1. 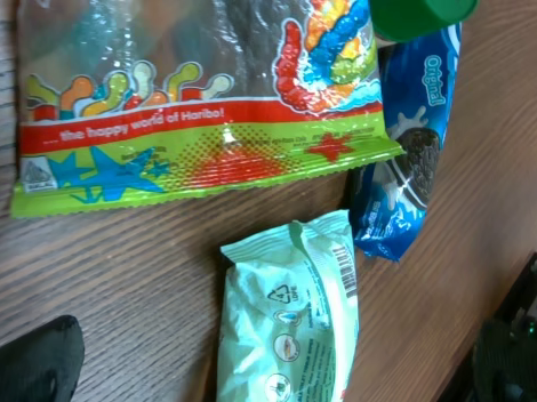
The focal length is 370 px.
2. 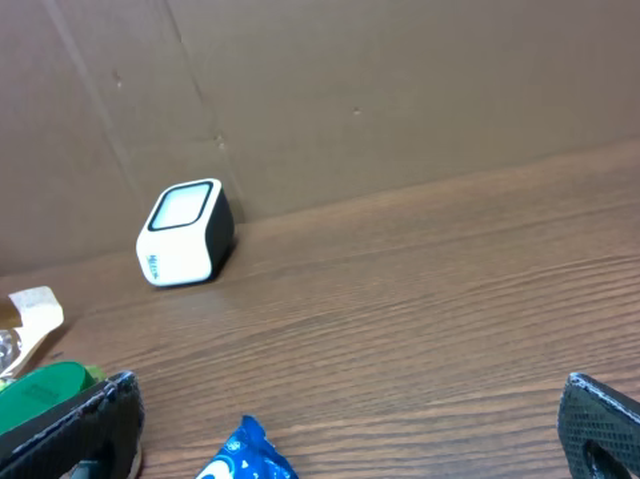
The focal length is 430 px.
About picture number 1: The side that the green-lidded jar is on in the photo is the right.
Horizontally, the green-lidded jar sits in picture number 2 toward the left.
